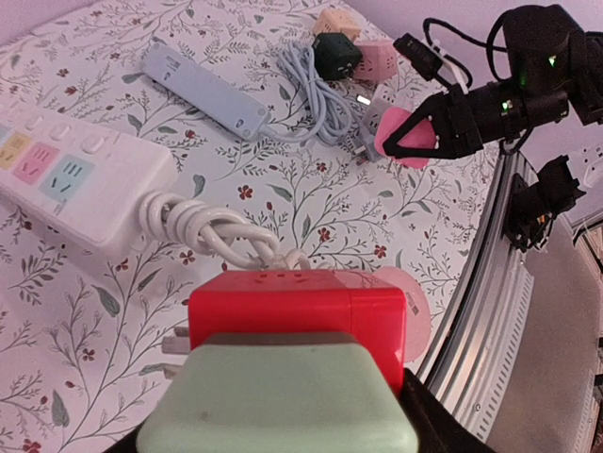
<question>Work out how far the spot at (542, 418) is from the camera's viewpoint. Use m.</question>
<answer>It's about 0.363 meters away.</answer>
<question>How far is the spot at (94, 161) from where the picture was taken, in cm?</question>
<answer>17.3 centimeters or so.</answer>
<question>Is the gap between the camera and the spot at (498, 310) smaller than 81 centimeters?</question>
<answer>Yes.</answer>
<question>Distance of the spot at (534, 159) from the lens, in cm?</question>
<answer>The depth is 64.9 centimeters.</answer>
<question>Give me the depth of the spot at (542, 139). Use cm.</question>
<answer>60.5 centimeters from the camera.</answer>
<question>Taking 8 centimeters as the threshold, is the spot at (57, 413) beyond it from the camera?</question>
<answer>Yes.</answer>
